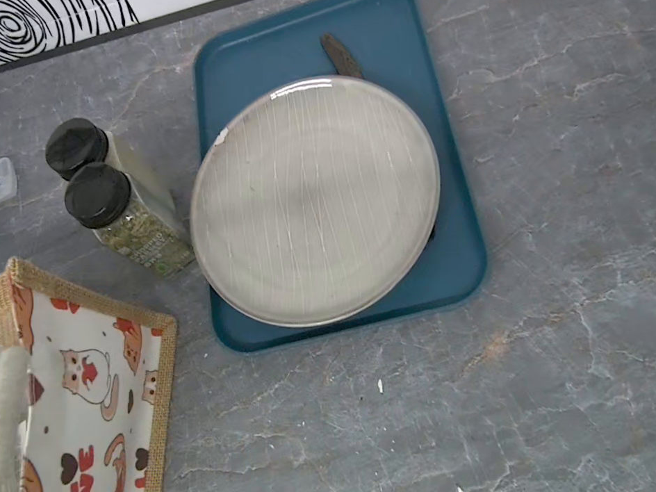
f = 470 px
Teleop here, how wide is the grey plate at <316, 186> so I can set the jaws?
203 mm.
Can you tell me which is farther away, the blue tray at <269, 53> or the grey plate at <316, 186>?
The blue tray.
